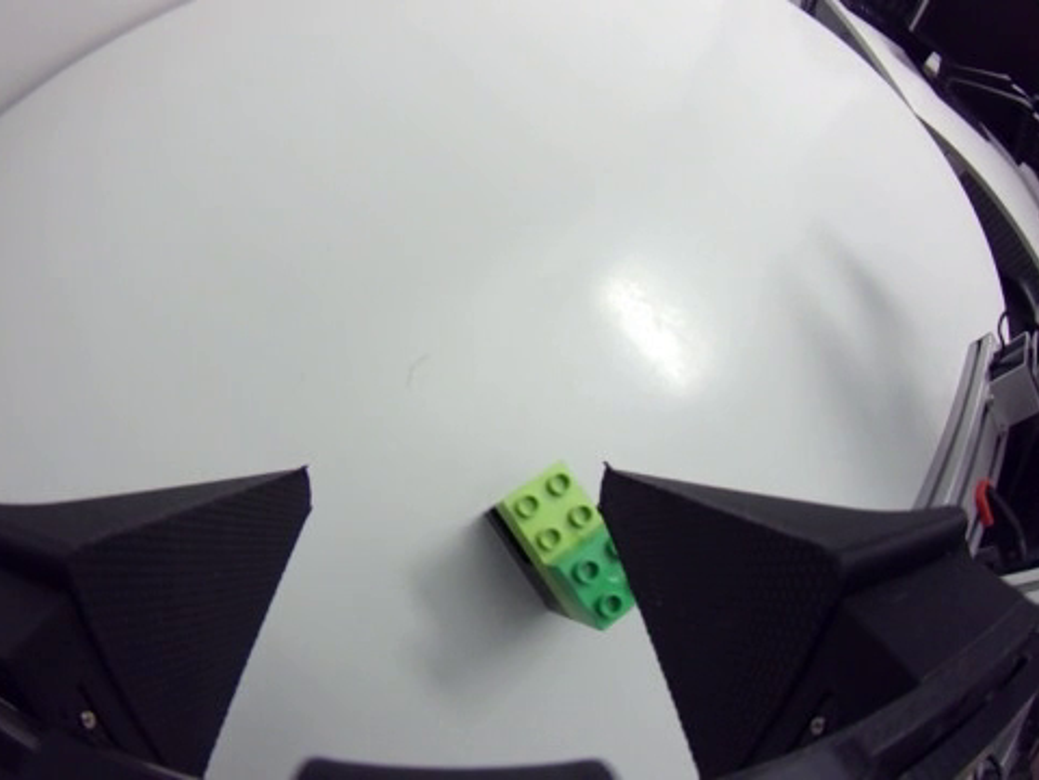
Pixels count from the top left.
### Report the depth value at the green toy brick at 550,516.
Roughly 186 mm from the viewpoint.

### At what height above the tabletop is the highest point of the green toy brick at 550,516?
It reaches 60 mm.

